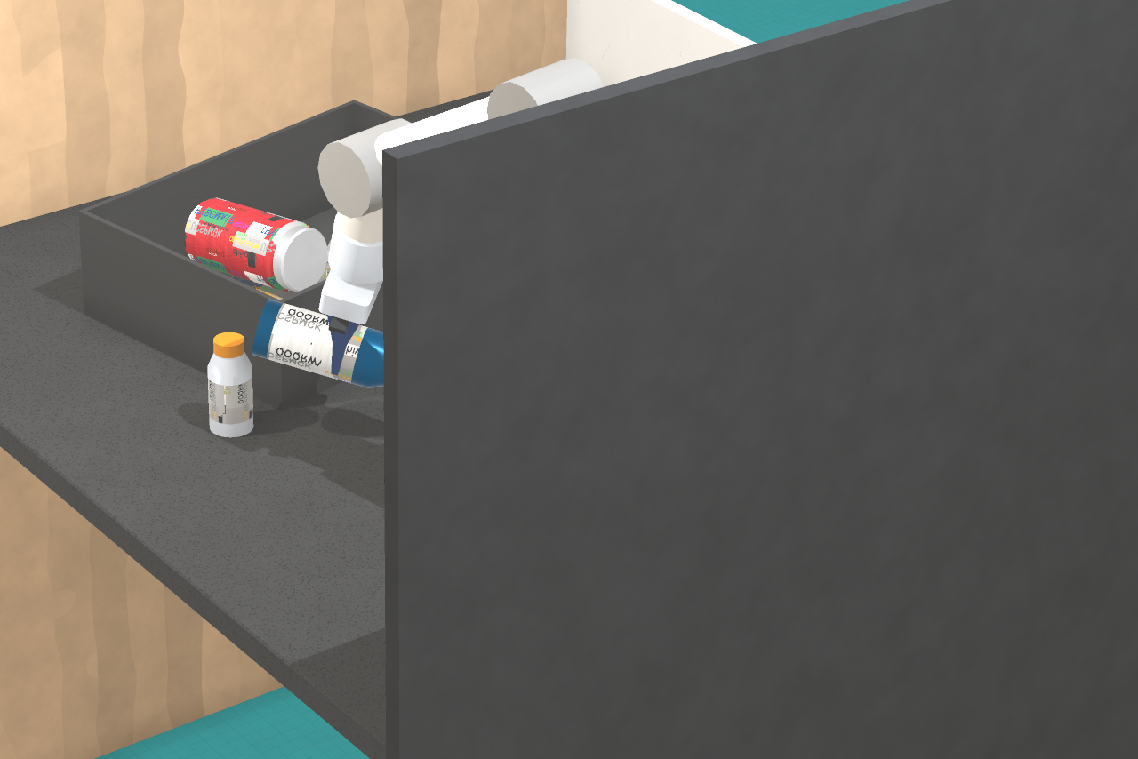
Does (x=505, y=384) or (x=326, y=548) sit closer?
(x=505, y=384)

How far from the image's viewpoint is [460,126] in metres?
2.92

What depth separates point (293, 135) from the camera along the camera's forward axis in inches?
142.59

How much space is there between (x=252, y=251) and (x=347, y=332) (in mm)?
223

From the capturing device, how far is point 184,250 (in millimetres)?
3552

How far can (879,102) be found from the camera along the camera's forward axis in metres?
2.80

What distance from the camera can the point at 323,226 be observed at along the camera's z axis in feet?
12.04

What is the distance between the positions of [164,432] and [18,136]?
524 millimetres

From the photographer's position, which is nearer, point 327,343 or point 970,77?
point 970,77

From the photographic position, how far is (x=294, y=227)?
10.891ft

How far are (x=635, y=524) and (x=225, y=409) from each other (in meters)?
0.58

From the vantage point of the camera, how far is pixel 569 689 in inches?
112.61

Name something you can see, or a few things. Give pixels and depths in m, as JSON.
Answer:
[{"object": "jar", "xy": [255, 245], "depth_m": 3.320}]

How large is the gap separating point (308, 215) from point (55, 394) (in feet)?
1.53

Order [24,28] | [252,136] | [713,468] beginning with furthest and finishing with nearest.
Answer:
[252,136], [24,28], [713,468]

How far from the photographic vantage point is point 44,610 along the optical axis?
391.5 cm

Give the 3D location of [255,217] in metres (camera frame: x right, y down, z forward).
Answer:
(-0.316, -0.164, 3.344)

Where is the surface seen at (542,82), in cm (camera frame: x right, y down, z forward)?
(-2.3, -25.6, 285.4)
